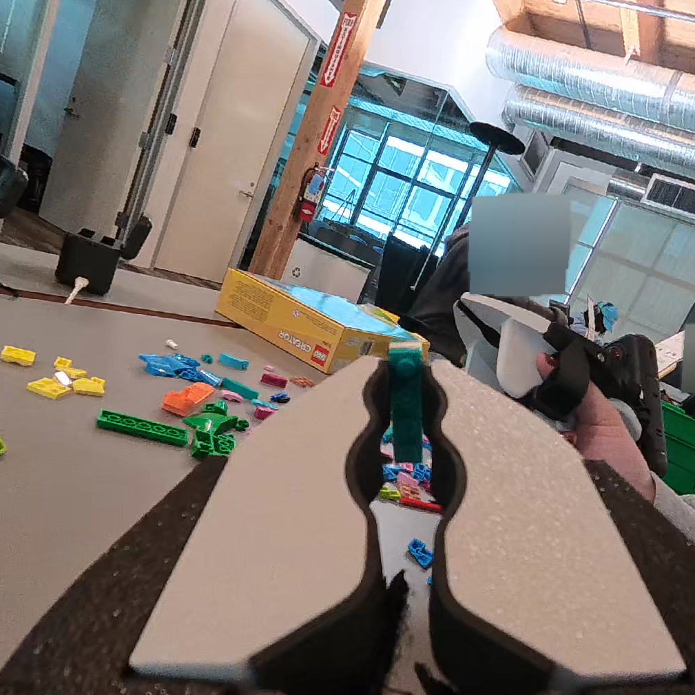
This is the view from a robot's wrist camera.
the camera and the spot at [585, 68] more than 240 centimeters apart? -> yes
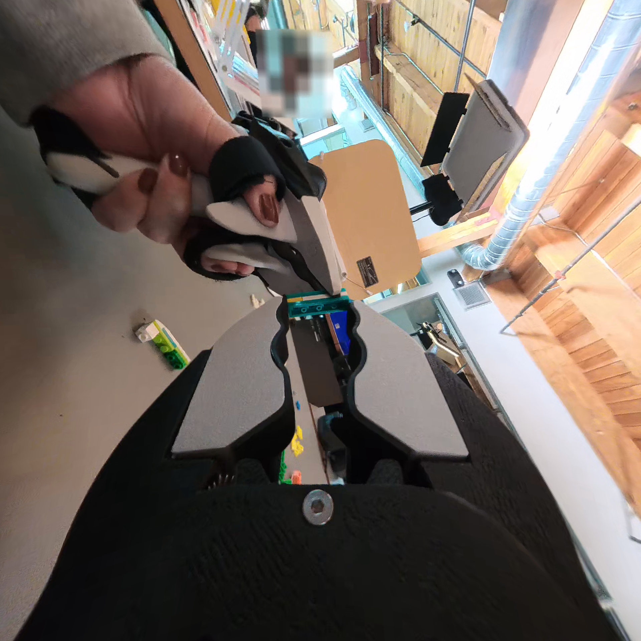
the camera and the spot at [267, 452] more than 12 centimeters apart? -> no
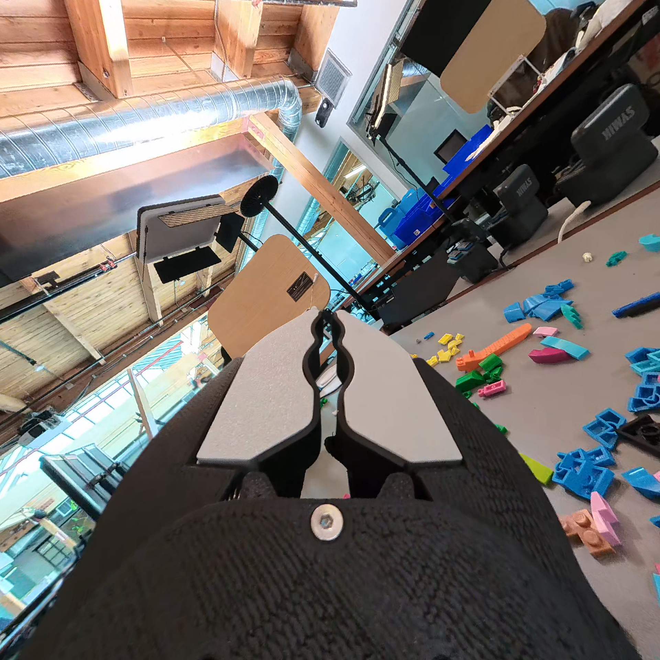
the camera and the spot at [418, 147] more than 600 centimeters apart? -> no
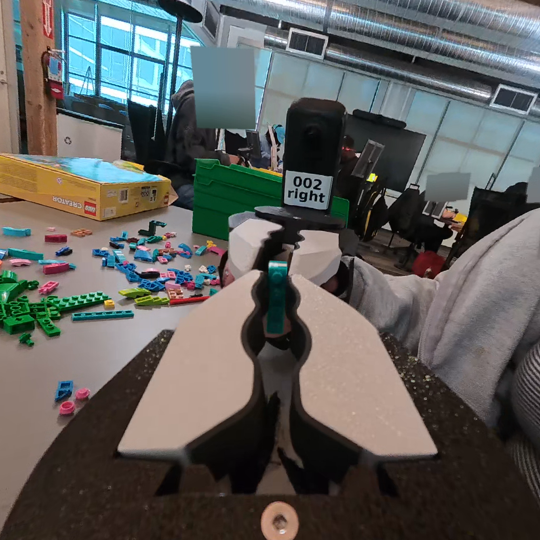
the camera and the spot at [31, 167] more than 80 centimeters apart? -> no
